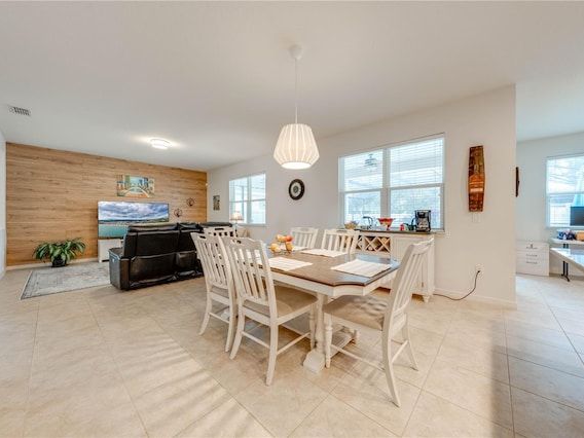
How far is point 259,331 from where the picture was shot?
7.52ft

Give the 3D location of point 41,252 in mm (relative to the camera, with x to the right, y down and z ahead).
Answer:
(-5176, 686, 5044)

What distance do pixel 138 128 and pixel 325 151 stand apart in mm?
3278

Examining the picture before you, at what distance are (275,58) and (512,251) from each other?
3377 millimetres

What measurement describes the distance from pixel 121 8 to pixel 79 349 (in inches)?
106

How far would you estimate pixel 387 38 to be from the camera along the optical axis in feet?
6.60

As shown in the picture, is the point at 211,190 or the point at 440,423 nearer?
the point at 440,423

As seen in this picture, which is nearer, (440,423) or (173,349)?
(440,423)

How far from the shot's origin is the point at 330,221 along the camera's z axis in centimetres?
443

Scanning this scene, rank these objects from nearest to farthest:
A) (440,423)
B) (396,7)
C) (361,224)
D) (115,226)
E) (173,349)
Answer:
(440,423)
(396,7)
(173,349)
(361,224)
(115,226)

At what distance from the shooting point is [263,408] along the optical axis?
4.62 ft

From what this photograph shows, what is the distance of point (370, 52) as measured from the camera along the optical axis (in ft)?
7.20

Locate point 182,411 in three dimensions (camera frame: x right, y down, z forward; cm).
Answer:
(-63, 111, 139)

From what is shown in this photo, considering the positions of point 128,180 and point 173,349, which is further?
point 128,180

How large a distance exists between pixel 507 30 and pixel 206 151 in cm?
522

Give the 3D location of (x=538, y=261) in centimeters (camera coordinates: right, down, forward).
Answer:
(437, 75, 420)

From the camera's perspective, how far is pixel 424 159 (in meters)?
3.46

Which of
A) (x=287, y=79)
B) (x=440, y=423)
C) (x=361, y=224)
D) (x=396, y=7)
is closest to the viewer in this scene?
(x=440, y=423)

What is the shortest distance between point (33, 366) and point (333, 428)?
220cm

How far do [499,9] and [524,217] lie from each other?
14.2 feet

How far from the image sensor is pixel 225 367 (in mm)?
1786

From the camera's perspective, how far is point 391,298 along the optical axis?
143cm

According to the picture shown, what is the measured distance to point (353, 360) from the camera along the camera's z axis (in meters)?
1.87
